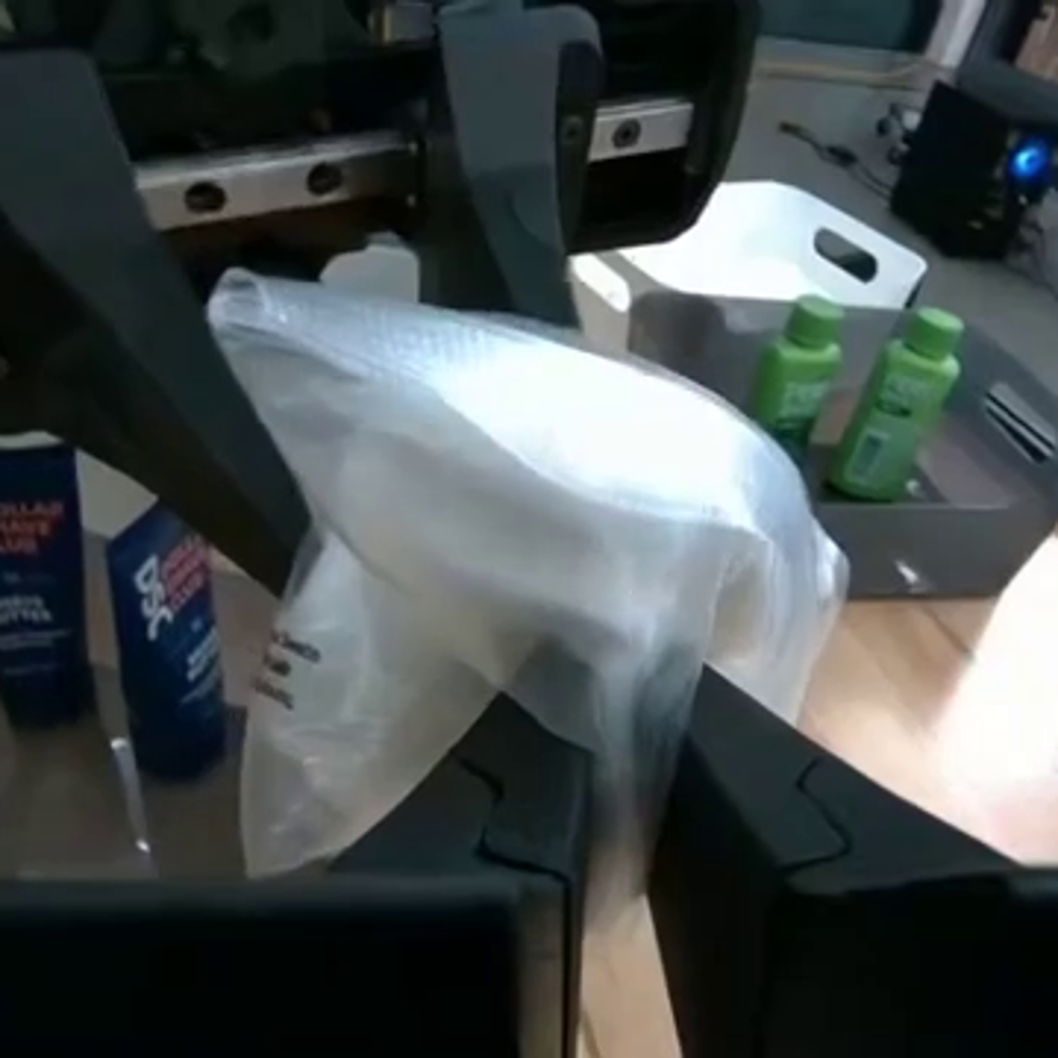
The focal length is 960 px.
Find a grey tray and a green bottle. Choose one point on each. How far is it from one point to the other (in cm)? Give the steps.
Grey tray: pixel (938, 545), depth ≈ 41.5 cm
Green bottle: pixel (912, 377), depth ≈ 45.0 cm
Difference across the image ≈ 7.8 cm
Depth difference = 45.0 − 41.5 = 3.5 cm
Straight-line distance = √(difference across the image² + depth difference²) = √(7.8² + 3.5²) = 8.5 cm
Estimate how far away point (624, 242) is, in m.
0.209
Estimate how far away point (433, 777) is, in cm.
7.3
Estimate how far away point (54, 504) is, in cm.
27.0
